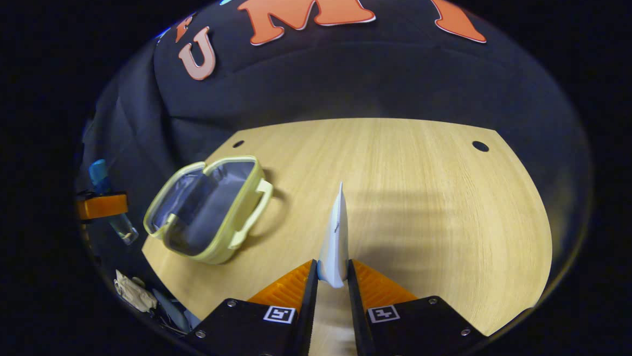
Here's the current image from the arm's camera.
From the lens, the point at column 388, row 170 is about 32.9 cm away.
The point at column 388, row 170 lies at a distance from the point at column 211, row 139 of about 90.9 cm.
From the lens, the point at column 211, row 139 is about 82.2 cm away.
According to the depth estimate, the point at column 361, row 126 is 48.7 cm from the camera.
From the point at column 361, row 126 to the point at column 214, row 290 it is 59.4 cm.
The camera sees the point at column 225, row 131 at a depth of 76.8 cm.
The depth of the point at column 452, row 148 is 32.0 cm.
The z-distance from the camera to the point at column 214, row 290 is 22.1 cm.
